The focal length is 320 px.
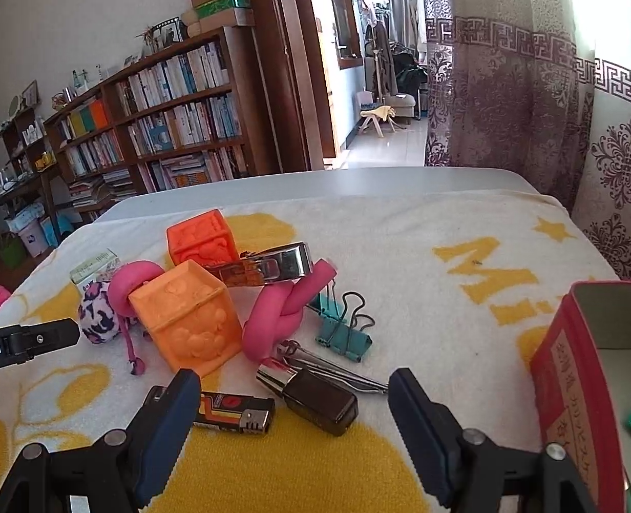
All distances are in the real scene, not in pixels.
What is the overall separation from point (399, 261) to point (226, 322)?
152mm

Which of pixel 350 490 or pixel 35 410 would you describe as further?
pixel 35 410

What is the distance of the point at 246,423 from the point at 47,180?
2444mm

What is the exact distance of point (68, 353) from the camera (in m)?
0.208

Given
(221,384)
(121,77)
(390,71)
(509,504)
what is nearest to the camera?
(509,504)

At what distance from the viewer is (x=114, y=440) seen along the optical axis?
0.199 feet

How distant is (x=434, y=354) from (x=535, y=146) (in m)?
0.430

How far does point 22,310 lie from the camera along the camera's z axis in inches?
10.87

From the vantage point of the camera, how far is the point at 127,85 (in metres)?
1.258

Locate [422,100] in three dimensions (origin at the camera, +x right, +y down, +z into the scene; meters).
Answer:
(1.465, -2.139, 3.734)

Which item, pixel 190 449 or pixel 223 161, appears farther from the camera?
pixel 223 161

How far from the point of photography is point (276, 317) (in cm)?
17.2

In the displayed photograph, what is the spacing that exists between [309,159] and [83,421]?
148.3 centimetres

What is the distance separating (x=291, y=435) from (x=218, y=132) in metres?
1.428

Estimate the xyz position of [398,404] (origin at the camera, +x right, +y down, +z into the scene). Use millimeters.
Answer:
(29, 50, 97)

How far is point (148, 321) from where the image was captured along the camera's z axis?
0.518ft

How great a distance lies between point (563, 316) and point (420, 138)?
135.57 inches

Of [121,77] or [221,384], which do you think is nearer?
[221,384]

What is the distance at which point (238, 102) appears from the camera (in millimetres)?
1179

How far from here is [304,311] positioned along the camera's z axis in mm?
222

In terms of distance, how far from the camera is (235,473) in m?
0.127

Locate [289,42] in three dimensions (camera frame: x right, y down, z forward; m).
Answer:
(-0.097, -0.967, 1.173)

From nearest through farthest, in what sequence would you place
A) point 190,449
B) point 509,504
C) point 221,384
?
1. point 509,504
2. point 190,449
3. point 221,384
